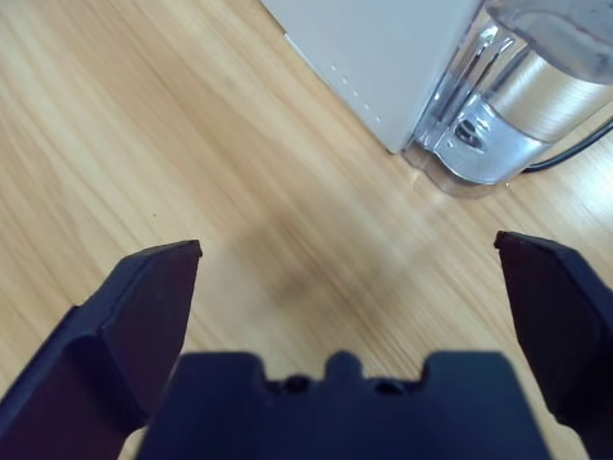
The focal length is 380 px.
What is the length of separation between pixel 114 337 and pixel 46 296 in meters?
0.199

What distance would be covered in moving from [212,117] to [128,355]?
22.7 cm

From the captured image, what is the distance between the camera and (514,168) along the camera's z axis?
232 mm

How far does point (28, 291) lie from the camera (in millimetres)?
239

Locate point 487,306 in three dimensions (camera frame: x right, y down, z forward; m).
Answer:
(0.123, 0.052, 0.245)

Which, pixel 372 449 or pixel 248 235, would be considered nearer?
pixel 372 449

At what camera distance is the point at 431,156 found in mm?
258

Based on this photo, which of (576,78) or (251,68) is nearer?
(576,78)

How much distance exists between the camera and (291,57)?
30.1 cm

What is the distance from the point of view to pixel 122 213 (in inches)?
10.11

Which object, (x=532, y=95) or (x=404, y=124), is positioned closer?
(x=532, y=95)

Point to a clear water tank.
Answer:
(587, 58)

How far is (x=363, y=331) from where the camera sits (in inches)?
9.36

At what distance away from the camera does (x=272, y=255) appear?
0.251 m

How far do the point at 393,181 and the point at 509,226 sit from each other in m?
0.091

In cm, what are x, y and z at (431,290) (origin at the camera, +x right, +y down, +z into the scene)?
(8.4, 4.0, 24.8)

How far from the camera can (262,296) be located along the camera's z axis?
0.797 feet

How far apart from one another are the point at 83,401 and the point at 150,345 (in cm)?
2.0
